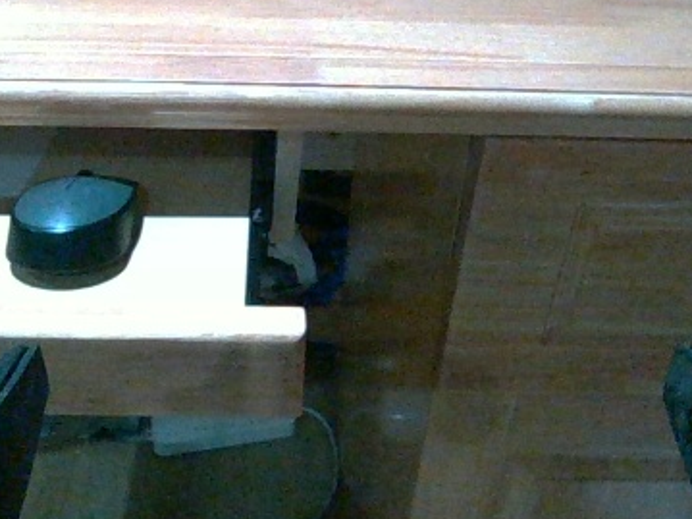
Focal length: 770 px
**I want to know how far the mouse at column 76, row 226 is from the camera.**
about 34.8 centimeters

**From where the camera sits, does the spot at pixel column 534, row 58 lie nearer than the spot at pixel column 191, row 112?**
no

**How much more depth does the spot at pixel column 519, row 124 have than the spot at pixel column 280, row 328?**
about 10.7 centimeters

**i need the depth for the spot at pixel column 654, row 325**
about 49.7 centimeters

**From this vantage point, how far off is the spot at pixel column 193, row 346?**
about 28.8 centimeters

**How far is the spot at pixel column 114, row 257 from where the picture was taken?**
about 36.8 centimeters

